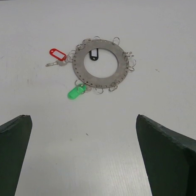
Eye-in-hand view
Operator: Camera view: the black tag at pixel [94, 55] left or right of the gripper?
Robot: right
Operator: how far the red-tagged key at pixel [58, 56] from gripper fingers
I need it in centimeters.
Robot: 35.0 centimeters
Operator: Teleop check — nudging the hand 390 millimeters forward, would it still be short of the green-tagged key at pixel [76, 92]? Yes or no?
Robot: no
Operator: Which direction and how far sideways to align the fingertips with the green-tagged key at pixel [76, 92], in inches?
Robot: 0.7 inches left
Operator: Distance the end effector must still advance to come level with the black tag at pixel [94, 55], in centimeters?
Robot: 30.0 centimeters
